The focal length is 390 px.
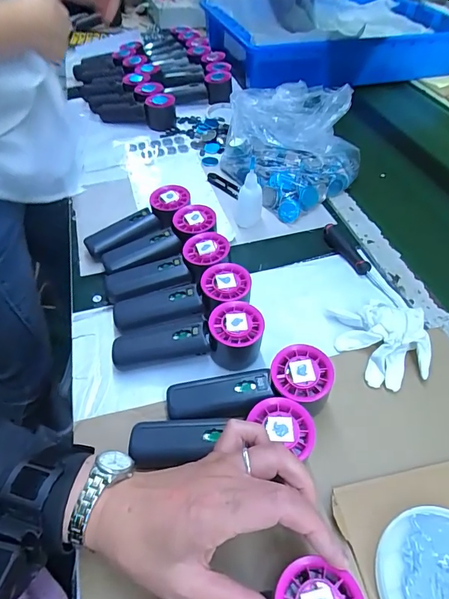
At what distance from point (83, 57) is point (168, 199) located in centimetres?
70.9

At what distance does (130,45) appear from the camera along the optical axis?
0.951 meters

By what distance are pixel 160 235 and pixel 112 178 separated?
0.750 feet

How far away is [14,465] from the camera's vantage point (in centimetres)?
29.6

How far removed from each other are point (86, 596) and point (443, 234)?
26.93 inches

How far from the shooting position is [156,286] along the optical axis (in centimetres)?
46.6

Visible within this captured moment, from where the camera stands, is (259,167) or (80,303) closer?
(80,303)

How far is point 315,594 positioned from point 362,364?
22.2 cm

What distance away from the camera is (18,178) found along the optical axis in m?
0.524

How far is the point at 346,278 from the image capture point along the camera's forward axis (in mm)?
517

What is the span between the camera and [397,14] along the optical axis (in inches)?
44.40

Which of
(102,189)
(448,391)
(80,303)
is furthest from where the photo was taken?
(102,189)

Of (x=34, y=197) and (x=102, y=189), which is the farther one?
(x=102, y=189)

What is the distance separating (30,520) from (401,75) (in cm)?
116.6

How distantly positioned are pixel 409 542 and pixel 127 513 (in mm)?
225

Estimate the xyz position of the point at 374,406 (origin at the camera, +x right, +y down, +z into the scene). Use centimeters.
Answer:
(15.1, 10.7, 40.1)

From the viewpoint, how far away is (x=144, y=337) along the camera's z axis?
418mm

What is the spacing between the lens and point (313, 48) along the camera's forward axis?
82.3 centimetres

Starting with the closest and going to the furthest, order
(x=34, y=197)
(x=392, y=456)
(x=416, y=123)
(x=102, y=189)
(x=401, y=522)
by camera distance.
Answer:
(x=401, y=522)
(x=392, y=456)
(x=34, y=197)
(x=102, y=189)
(x=416, y=123)

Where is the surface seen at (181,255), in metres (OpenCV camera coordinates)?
(-0.052, -0.055, 0.480)

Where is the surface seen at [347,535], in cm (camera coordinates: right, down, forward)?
(9.9, 18.8, 32.4)

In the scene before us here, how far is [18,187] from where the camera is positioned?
530mm

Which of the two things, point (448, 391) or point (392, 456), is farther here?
point (448, 391)
